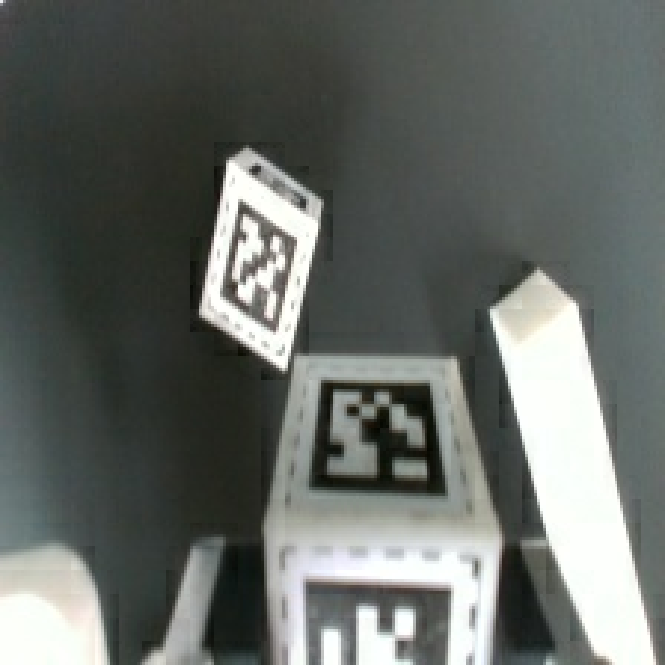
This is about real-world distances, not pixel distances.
(1) distance from pixel column 99, row 399 to pixel column 375, row 81?
Solution: Roughly 5.1 in in a straight line.
(2) Can you measure pixel column 81, row 473 to pixel column 408, row 176?
Solution: Straight line: 5.9 in.
(3) Could you estimate how far pixel column 357, row 57 is from the camera?
Solution: Its depth is about 6.7 in.
(4) Estimate the camera's range to pixel column 280, row 414.
Solution: Approximately 7.5 in.
(5) What distance is pixel column 28, row 402 from the camera at?
Solution: It's about 7.5 in away.
(6) Checking: how far is pixel column 408, row 176 from my camera right now?
Solution: The depth is 7.0 in.
(7) Find the real distance, not the image one, between pixel column 280, row 414 and pixel column 28, row 402.
Solution: About 4.0 in, straight-line.
